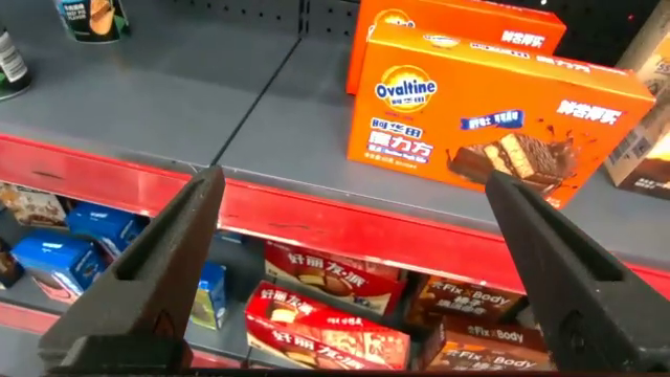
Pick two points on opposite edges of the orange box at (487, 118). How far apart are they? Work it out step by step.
True span ≈ 17.6 cm
Opposite edges: (359, 93), (617, 144)
Apparent span = √((617 - 359)² + (144 - 93)²) = 263 px
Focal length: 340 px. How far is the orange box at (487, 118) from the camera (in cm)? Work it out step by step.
Depth = focal length · true span / apparent span = 340 · 17.6 / 263 = 22.8 cm
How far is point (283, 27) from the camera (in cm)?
47.5
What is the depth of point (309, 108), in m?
0.346
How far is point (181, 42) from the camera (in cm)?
42.3
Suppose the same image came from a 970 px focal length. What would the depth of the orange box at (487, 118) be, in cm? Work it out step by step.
Depth = focal length · true span / apparent span = 970 · 17.6 / 263 = 64.9 cm
